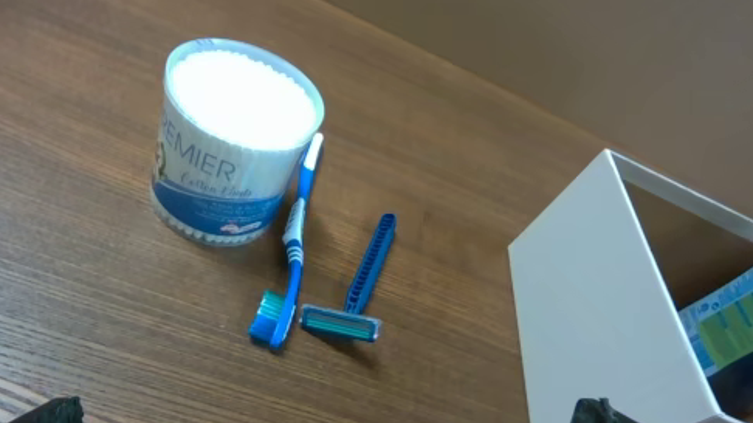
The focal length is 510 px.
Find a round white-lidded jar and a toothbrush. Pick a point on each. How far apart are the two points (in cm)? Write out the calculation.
Round white-lidded jar: pixel (244, 107), depth ≈ 24.7 cm
Toothbrush: pixel (275, 313), depth ≈ 25.9 cm
Difference across the image ≈ 10.4 cm
Depth difference = 25.9 - 24.7 = 1.2 cm
Distance = √(difference across the image² + depth difference²) = √(10.4² + 1.2²) = 10.5 cm
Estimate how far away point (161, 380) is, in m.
0.223
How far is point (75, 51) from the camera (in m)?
0.343
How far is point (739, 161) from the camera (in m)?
0.605
